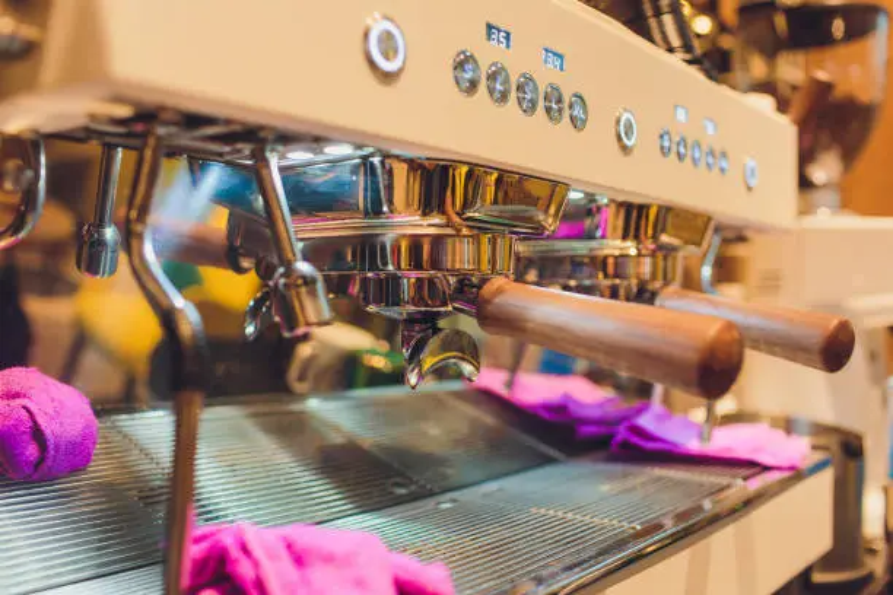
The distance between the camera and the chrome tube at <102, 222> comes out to 0.78 metres.
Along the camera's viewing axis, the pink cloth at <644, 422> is 1.13 metres out.
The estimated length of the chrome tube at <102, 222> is 0.08 metres.
